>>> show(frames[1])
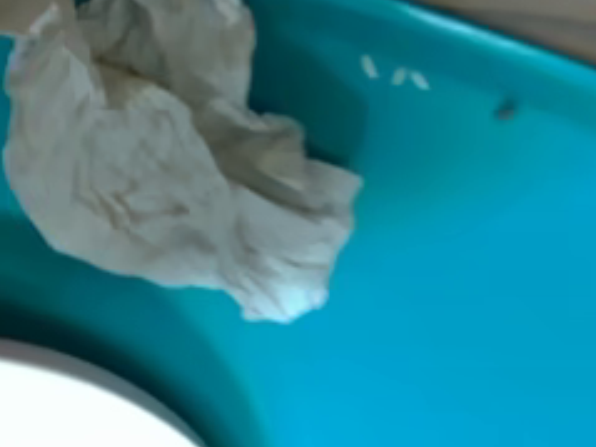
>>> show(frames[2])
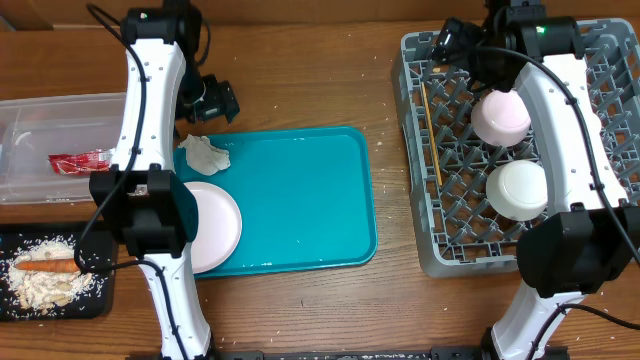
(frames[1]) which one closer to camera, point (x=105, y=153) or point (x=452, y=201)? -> point (x=105, y=153)
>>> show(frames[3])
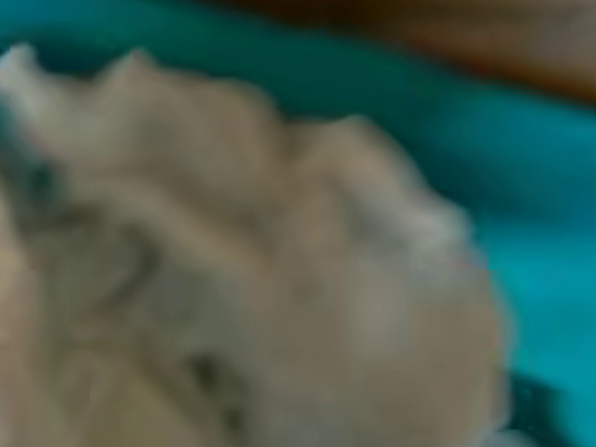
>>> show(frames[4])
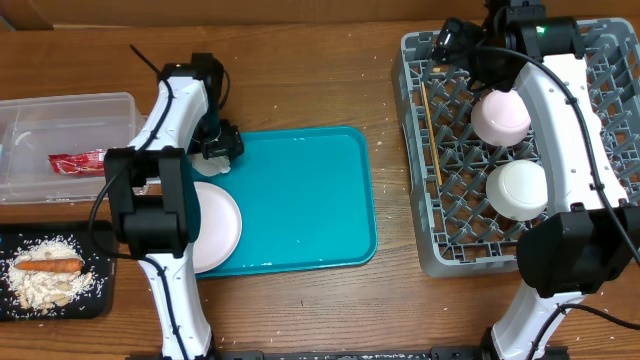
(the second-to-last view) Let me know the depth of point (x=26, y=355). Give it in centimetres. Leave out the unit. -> 6.7
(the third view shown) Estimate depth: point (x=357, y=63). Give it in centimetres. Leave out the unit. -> 7.3
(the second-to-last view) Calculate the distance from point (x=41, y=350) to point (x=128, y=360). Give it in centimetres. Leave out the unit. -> 0.7
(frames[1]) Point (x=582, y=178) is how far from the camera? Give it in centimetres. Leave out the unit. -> 21.6
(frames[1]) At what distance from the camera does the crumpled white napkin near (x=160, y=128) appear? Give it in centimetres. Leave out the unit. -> 16.3
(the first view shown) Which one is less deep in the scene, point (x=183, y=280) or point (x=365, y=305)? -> point (x=183, y=280)
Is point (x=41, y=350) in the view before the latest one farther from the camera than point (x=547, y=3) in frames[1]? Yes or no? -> No
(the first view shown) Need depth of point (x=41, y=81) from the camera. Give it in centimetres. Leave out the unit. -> 16.1
